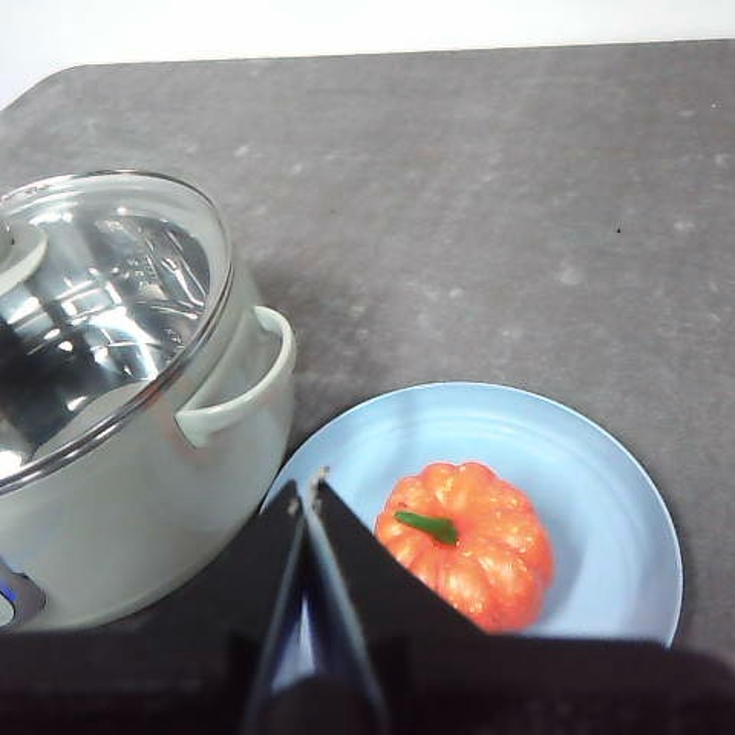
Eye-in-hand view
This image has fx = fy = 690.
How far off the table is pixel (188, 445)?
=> Its height is 10.2 centimeters.
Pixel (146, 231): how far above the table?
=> Its height is 11.4 centimeters.
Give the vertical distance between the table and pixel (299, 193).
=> It's 0.0 centimeters up.
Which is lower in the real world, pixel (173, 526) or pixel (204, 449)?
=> Pixel (173, 526) is lower.
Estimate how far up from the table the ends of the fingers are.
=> I'd estimate 22.1 centimeters.
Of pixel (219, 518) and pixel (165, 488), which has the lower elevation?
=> Pixel (219, 518) is lower.
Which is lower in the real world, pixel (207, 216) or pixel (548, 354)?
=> Pixel (548, 354) is lower.
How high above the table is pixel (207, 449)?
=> It's 9.1 centimeters up.
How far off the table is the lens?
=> It's 33.2 centimeters up.
